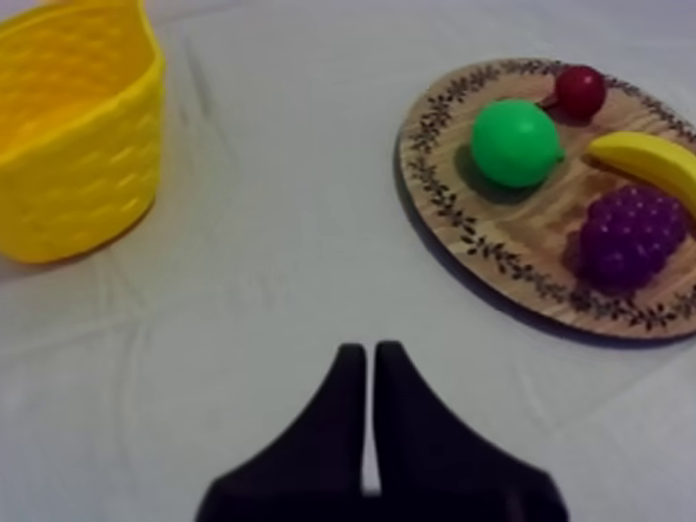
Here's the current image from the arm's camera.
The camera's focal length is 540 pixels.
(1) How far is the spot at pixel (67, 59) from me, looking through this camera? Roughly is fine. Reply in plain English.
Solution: The spot at pixel (67, 59) lies at roughly 44 centimetres from the camera.
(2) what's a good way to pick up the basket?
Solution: pinch it by the rim
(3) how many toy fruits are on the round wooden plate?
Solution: four
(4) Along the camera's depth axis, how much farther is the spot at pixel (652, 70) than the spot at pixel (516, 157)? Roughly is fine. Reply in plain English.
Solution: The front-to-back separation from the spot at pixel (516, 157) back to the spot at pixel (652, 70) is 17 centimetres.
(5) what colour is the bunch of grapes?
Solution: purple
